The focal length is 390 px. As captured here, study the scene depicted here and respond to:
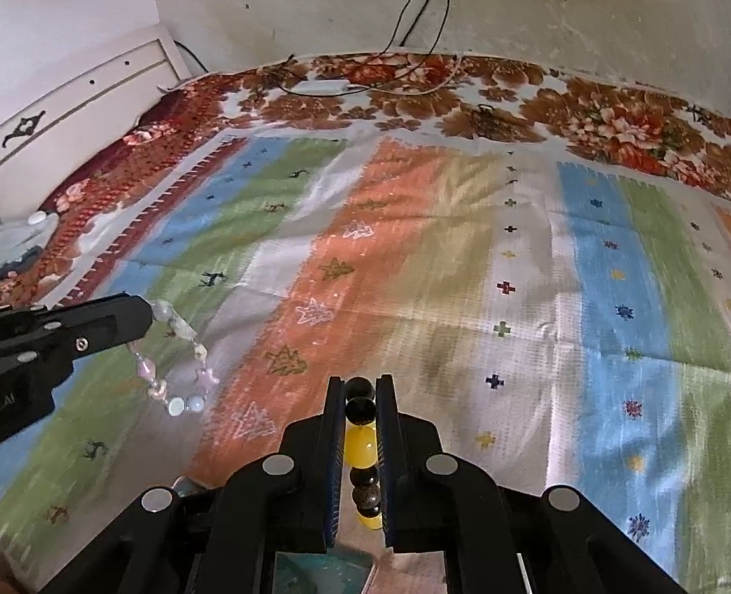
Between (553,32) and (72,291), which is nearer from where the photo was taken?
(72,291)

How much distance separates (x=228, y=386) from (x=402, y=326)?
175mm

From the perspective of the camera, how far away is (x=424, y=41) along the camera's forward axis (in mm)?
855

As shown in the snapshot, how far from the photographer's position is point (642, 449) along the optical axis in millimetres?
257

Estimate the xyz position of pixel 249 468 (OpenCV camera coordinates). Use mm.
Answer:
(-25, 36, 75)

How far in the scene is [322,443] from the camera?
3.44 inches

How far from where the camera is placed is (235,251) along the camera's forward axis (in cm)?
48.4

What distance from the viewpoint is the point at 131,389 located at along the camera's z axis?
0.339m

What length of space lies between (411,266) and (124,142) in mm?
849

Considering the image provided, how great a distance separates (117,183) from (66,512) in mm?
671

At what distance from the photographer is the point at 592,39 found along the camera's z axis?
688mm

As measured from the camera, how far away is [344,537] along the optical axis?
240 millimetres

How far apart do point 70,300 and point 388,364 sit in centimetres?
47.0

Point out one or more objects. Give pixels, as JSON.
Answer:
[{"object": "pale bead bracelet", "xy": [174, 365]}]

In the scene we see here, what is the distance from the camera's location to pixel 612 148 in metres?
0.618

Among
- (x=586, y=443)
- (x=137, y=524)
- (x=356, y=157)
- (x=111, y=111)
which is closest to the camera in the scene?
(x=137, y=524)

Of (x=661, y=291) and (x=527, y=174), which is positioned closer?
(x=661, y=291)

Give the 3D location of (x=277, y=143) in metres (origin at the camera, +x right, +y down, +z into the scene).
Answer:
(-0.173, -0.301, 0.715)
